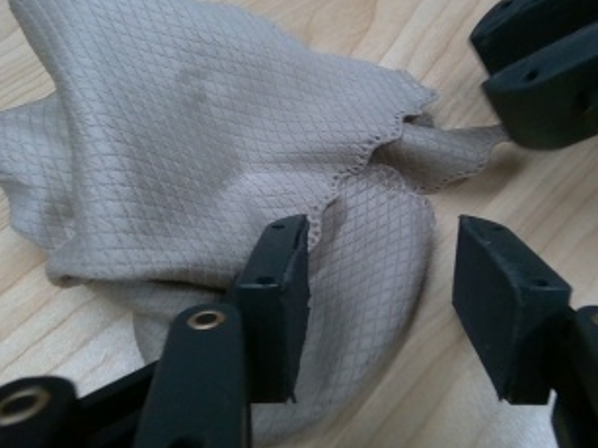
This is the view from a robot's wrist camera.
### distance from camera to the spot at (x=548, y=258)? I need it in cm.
11.1 cm.

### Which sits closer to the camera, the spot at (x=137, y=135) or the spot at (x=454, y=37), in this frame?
The spot at (x=137, y=135).

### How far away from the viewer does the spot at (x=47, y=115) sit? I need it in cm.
10.2 cm.

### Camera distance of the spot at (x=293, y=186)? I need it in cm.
10.3 cm.

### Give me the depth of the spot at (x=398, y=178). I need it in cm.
11.4 cm.

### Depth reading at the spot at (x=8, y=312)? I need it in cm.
12.1 cm.

